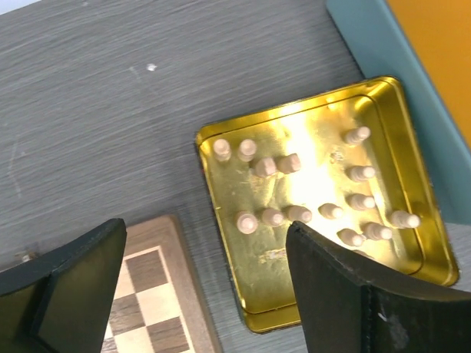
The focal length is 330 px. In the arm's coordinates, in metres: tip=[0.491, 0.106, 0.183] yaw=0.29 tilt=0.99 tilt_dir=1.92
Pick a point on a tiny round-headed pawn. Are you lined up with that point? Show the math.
Tiny round-headed pawn: at (404, 220)
Spot straight below the gripper: (216, 227)
Error right in the image ~ 0.157 m
Error up in the image ~ 0.005 m
Image right, in the arm's axes = (cos(yaw), sin(yaw)) = (cos(0.29), sin(0.29)) = (0.958, 0.286)
Image up, in the arm's axes = (-sin(yaw), cos(yaw)) = (-0.286, 0.958)
Move = error right * image right + error up * image up = 0.157 * (0.958, 0.286) + 0.005 * (-0.286, 0.958) = (0.149, 0.050) m
Goal = tip + move = (0.491, 0.106) + (0.149, 0.050) = (0.640, 0.156) m
Distance to move = sqrt(0.149**2 + 0.050**2) = 0.157 m
Lined up (within 0.02 m)? 0.157 >= 0.02, so no
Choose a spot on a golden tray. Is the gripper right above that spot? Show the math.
Golden tray: at (303, 128)
Spot straight below the gripper: (216, 227)
Error right in the image ~ 0.078 m
Error up in the image ~ 0.091 m
Image right, in the arm's axes = (cos(yaw), sin(yaw)) = (cos(0.29), sin(0.29)) = (0.958, 0.286)
Image up, in the arm's axes = (-sin(yaw), cos(yaw)) = (-0.286, 0.958)
Move = error right * image right + error up * image up = 0.078 * (0.958, 0.286) + 0.091 * (-0.286, 0.958) = (0.049, 0.109) m
Goal = tip + move = (0.491, 0.106) + (0.049, 0.109) = (0.540, 0.215) m
Distance to move = sqrt(0.049**2 + 0.109**2) = 0.120 m
Lined up (within 0.02 m)? 0.120 >= 0.02, so no
